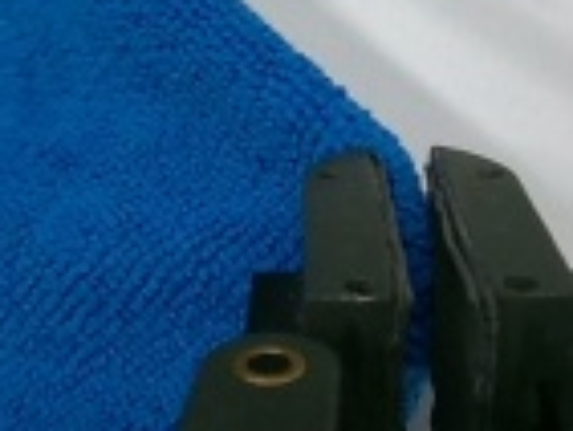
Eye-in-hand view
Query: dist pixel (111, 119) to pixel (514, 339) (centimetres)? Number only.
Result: 8.1
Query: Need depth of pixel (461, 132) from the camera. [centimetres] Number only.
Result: 14.3
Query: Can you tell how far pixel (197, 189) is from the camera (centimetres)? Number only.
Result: 12.0
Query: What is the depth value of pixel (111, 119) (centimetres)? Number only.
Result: 13.6
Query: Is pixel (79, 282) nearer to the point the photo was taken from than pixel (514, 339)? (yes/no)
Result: No
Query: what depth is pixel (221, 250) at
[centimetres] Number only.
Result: 11.1
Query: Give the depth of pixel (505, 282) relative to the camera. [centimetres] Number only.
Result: 7.7
